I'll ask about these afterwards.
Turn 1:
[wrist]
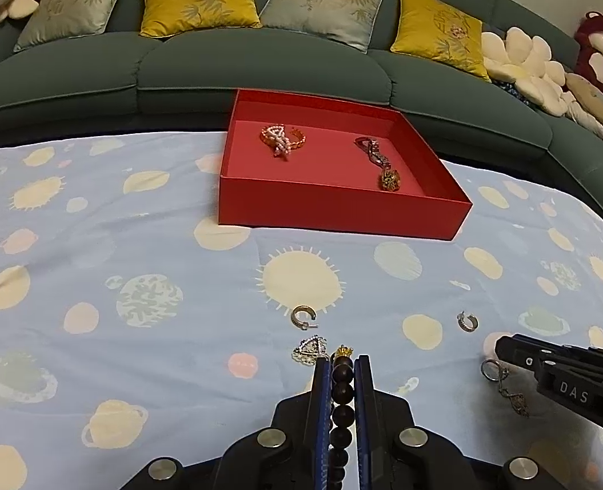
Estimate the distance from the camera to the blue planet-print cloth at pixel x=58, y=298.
around 22.4 cm
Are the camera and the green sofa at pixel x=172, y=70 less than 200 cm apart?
yes
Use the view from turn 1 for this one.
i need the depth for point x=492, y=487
around 5.4 cm
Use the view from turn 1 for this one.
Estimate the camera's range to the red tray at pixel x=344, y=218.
around 31.8 cm
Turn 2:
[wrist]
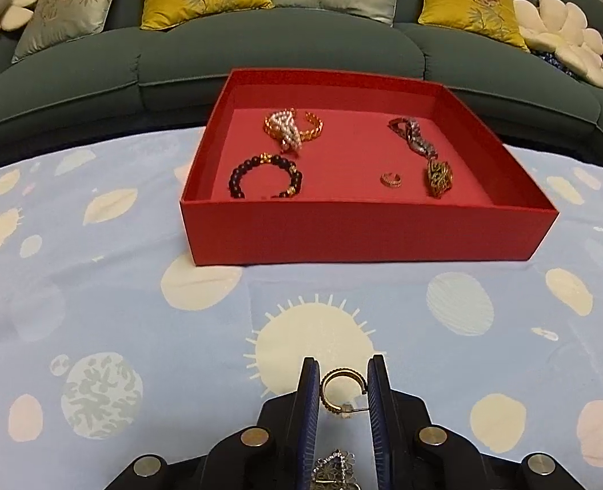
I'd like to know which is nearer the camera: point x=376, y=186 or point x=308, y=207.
point x=308, y=207
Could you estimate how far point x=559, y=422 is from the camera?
around 13.9 cm
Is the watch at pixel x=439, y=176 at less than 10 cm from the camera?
no
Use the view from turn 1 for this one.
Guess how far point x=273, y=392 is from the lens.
around 20.4 cm
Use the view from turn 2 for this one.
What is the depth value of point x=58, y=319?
around 18.0 cm
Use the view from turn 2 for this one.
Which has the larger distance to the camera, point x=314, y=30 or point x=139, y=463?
point x=314, y=30
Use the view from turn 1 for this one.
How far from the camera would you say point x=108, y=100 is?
around 79.9 cm
